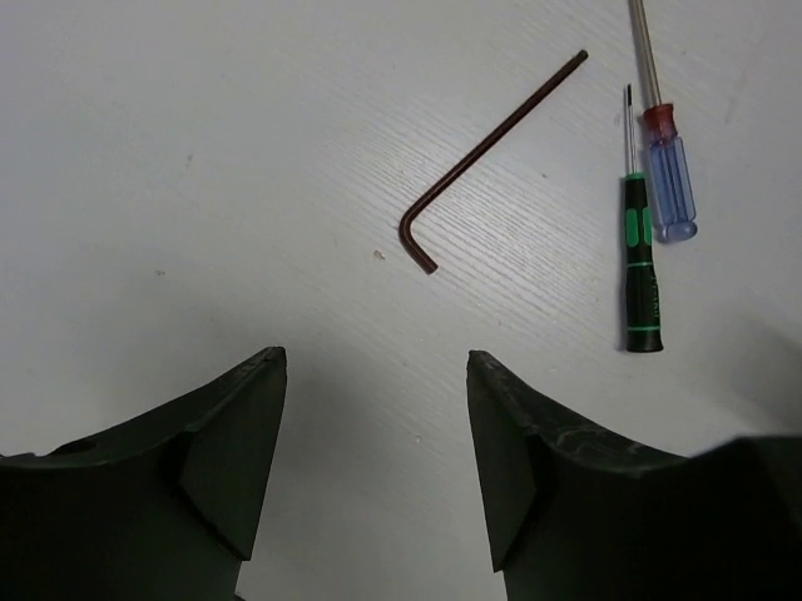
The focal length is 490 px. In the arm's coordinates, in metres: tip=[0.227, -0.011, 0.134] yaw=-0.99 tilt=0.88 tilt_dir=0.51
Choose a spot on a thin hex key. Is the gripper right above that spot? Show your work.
Thin hex key: at (405, 231)
Spot straight below the gripper: (365, 332)
Gap right in the image ≈ 0.021 m
Gap up in the image ≈ 0.056 m
Image right, in the arm's axes = (cos(yaw), sin(yaw)) = (cos(-0.99), sin(-0.99)) = (0.549, -0.836)
Image up, in the arm's axes = (-sin(yaw), cos(yaw)) = (0.836, 0.549)
Move = gap right × image right + gap up × image up = 0.021 × (0.549, -0.836) + 0.056 × (0.836, 0.549) = (0.058, 0.013) m
New position = tip + move = (0.227, -0.011) + (0.058, 0.013) = (0.285, 0.002) m
Length of the move = √(0.058² + 0.013²) = 0.059 m
Lined up (within 0.02 m)? 0.059 ≥ 0.02, so no
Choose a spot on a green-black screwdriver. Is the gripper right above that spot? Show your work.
Green-black screwdriver: at (644, 338)
Spot straight below the gripper: (365, 332)
Gap right in the image ≈ 0.150 m
Gap up in the image ≈ -0.003 m
Image right, in the arm's axes = (cos(yaw), sin(yaw)) = (cos(-0.99), sin(-0.99)) = (0.549, -0.836)
Image up, in the arm's axes = (-sin(yaw), cos(yaw)) = (0.836, 0.549)
Move = gap right × image right + gap up × image up = 0.150 × (0.549, -0.836) + (-0.003) × (0.836, 0.549) = (0.080, -0.127) m
New position = tip + move = (0.227, -0.011) + (0.080, -0.127) = (0.307, -0.138) m
Length of the move = √(0.080² + (-0.127)²) = 0.150 m
Lined up (within 0.02 m)? 0.150 ≥ 0.02, so no
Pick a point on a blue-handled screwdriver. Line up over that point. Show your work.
Blue-handled screwdriver: at (667, 149)
Spot straight below the gripper: (365, 332)
Gap right in the image ≈ 0.162 m
Gap up in the image ≈ 0.099 m
Image right, in the arm's axes = (cos(yaw), sin(yaw)) = (cos(-0.99), sin(-0.99)) = (0.549, -0.836)
Image up, in the arm's axes = (-sin(yaw), cos(yaw)) = (0.836, 0.549)
Move = gap right × image right + gap up × image up = 0.162 × (0.549, -0.836) + 0.099 × (0.836, 0.549) = (0.172, -0.081) m
New position = tip + move = (0.227, -0.011) + (0.172, -0.081) = (0.399, -0.092) m
Length of the move = √(0.172² + (-0.081)²) = 0.190 m
Already lined up (within 0.02 m)? 0.190 ≥ 0.02, so no
